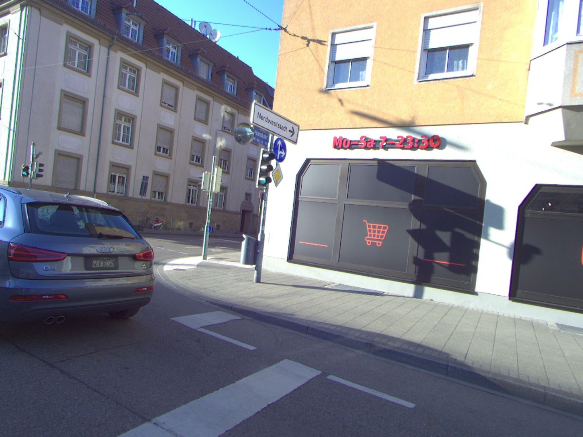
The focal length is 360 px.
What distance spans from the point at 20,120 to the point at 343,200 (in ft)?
63.4

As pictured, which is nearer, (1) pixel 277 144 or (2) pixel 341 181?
(1) pixel 277 144

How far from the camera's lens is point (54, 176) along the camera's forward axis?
69.8ft

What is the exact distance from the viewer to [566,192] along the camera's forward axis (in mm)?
7387

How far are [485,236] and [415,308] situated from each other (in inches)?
91.4

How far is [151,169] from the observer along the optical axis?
26612 millimetres

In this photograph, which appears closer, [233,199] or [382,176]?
[382,176]

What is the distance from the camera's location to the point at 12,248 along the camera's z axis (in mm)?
3429

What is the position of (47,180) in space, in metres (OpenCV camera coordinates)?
(-14.04, -2.09, 20.93)

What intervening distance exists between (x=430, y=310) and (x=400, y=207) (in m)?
2.65

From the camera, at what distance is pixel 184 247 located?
55.5 ft

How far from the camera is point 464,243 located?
8.32 metres

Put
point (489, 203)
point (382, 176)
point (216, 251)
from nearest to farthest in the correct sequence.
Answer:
point (489, 203)
point (382, 176)
point (216, 251)

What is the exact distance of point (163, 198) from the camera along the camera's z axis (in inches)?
1100

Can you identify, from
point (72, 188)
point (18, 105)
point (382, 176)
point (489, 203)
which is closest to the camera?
point (489, 203)

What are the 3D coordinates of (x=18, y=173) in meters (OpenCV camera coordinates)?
(-14.79, -2.36, 19.67)

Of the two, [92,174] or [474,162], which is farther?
[92,174]

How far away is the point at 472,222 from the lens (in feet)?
27.1

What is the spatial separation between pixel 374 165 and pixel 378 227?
1.60 m

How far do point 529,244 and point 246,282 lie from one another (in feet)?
21.0

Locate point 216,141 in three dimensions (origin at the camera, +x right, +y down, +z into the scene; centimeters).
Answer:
(-652, -649, 3181)

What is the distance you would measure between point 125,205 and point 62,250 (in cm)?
2337

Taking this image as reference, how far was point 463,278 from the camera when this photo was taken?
325 inches
